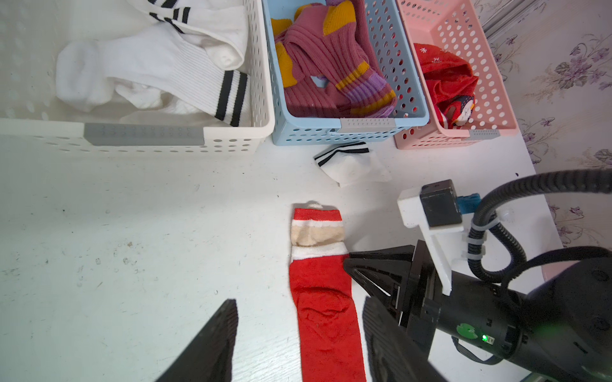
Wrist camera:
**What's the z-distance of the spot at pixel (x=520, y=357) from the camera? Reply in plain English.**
The range from the camera to the spot at pixel (x=520, y=357) is 17.0 centimetres.

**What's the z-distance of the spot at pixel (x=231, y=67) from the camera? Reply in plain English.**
The range from the camera to the spot at pixel (x=231, y=67) is 24.8 centimetres.

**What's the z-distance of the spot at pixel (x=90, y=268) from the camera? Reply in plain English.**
The range from the camera to the spot at pixel (x=90, y=268) is 20.2 centimetres.

